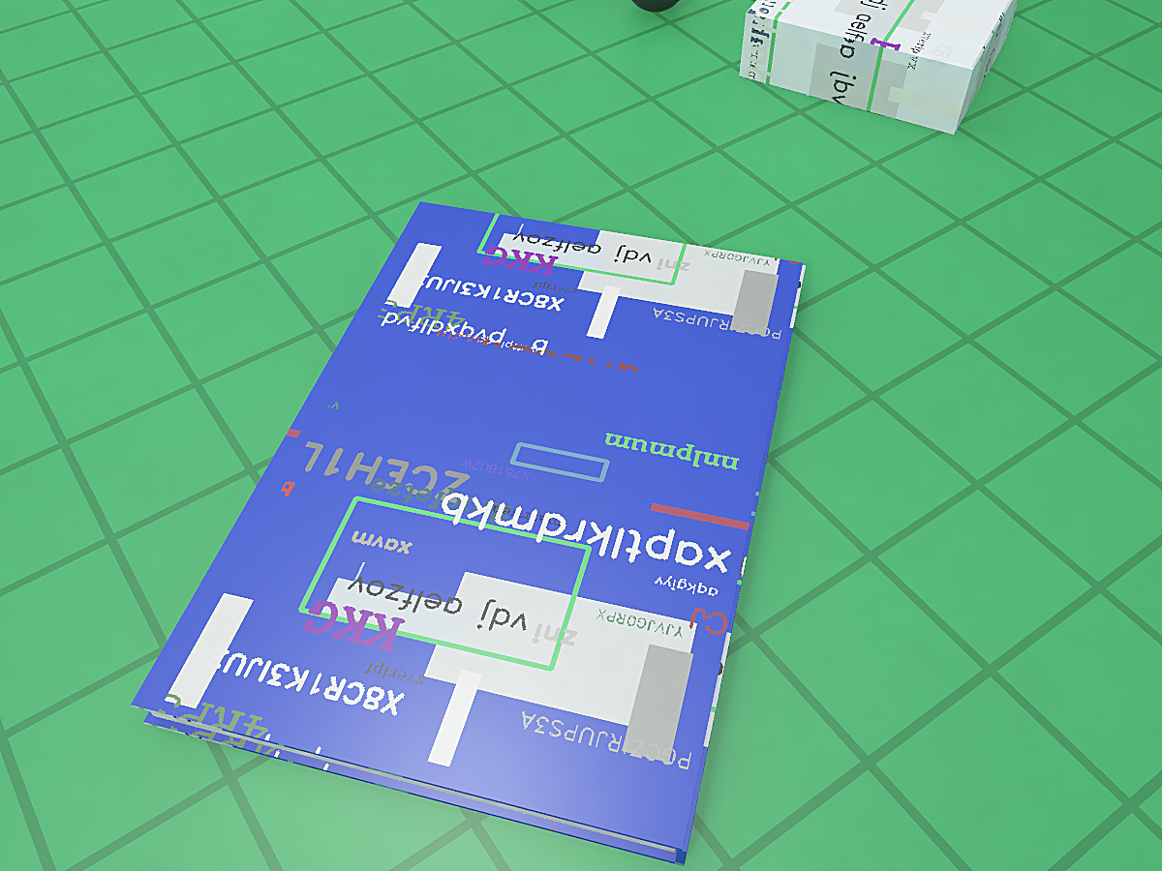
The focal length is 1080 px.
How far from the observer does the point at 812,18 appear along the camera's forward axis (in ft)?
1.30

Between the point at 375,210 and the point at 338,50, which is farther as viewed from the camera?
the point at 338,50

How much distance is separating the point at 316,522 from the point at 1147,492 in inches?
8.70

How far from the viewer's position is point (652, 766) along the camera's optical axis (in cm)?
23.4

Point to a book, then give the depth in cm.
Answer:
[504,531], 27.5 cm

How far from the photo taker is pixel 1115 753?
24.5cm

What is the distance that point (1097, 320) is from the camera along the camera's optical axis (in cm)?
33.4

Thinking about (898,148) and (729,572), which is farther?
(898,148)

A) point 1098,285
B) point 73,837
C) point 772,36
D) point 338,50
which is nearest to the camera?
point 73,837

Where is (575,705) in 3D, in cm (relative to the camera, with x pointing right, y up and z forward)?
(-0.1, -6.1, 24.4)

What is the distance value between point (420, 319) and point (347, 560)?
86mm

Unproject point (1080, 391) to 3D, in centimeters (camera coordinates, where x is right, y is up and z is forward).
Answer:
(14.5, 1.3, 31.5)

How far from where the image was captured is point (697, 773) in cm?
23.4

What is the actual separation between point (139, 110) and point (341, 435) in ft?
0.66

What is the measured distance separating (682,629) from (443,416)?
0.301 feet

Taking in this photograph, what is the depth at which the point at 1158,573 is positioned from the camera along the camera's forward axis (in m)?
0.28

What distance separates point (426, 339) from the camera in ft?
1.05

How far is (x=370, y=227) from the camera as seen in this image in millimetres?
368
